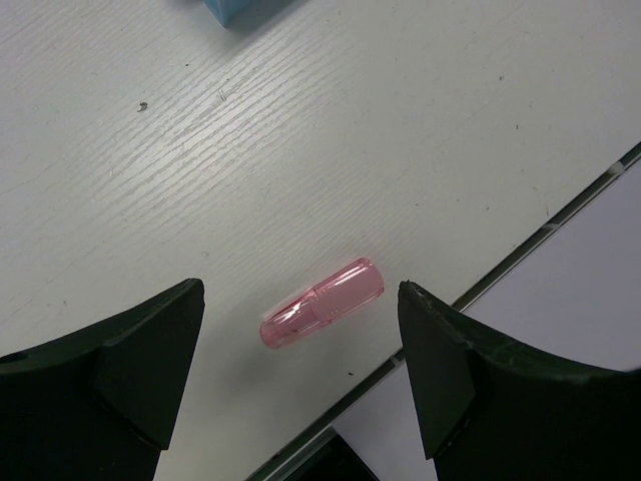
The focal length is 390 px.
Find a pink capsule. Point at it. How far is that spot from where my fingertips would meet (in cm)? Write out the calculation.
Where the fingertips would meet: at (298, 288), depth ≈ 14.9 cm
Pink capsule: at (357, 285), depth ≈ 25.1 cm
Forward = object depth - fingertip depth = 25.1 - 14.9 = 10.2 cm
Right of the fingertips ≈ 3.3 cm
Down from the fingertips ≈ 0.9 cm
Total distance = √(forward² + right² + down²) = √(10.2² + 3.3² + 0.9²) = 10.8 cm
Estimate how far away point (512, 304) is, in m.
0.276
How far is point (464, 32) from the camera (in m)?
0.260
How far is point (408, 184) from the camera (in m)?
0.262
